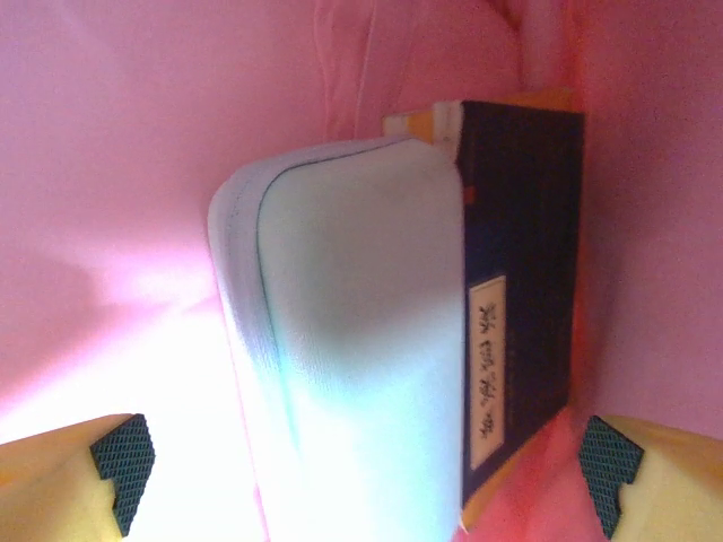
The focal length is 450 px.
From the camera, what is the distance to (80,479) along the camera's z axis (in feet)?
0.23

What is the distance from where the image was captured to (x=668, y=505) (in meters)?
0.07

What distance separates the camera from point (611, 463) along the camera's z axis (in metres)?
0.08

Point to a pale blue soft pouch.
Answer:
(350,339)

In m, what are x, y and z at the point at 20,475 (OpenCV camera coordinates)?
(-0.051, 0.031, 0.067)

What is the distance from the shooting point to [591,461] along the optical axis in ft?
0.30

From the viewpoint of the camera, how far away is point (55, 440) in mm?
76

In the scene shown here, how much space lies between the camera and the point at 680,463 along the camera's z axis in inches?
2.72

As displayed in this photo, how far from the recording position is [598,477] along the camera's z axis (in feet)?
0.29

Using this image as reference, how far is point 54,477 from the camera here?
66 mm

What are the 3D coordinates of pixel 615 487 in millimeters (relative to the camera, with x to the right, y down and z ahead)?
(48, 40, 83)
